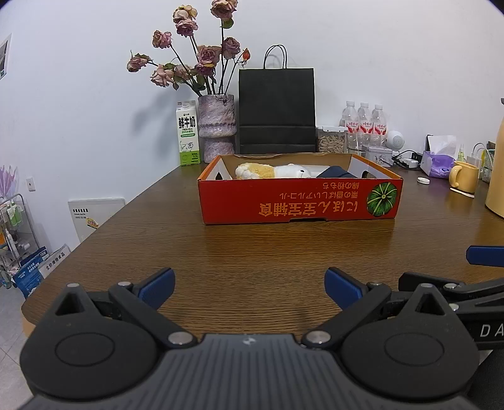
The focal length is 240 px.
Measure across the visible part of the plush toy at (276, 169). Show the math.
True span ~ 12.6 cm
Endpoints: (235, 171), (306, 169)
Span in pixels = sqrt((306 - 235)**2 + (171 - 169)**2) = 71 px
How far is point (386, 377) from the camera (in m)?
0.038
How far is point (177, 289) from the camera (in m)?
0.232
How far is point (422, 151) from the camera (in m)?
0.824
